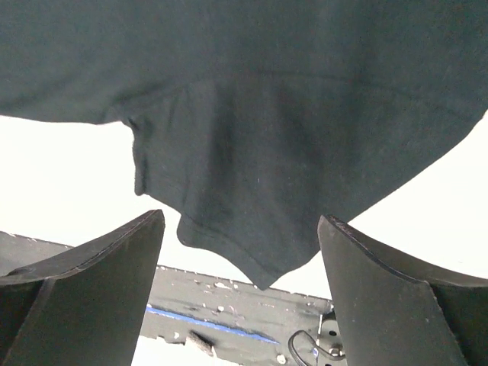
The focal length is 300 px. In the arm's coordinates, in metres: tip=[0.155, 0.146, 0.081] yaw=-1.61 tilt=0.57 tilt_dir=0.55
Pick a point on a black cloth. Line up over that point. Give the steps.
Black cloth: at (277, 114)
Spot straight below the gripper: (274, 172)
Gap right in the picture ≈ 0.000 m
Gap up in the picture ≈ 0.040 m
Picture right, in the arm's axes = (cos(yaw), sin(yaw)) = (cos(-1.61), sin(-1.61)) = (-0.039, -0.999)
Picture up, in the arm's axes = (-sin(yaw), cos(yaw)) = (0.999, -0.039)
Move = gap right × picture right + gap up × picture up = 0.000 × (-0.039, -0.999) + 0.040 × (0.999, -0.039) = (0.040, -0.002) m
Target = tip + move = (0.155, 0.146) + (0.040, -0.002) = (0.195, 0.144) m
Distance to move = √(0.040² + (-0.002)²) = 0.040 m
Lined up already (within 0.02 m)? 0.040 ≥ 0.02, so no
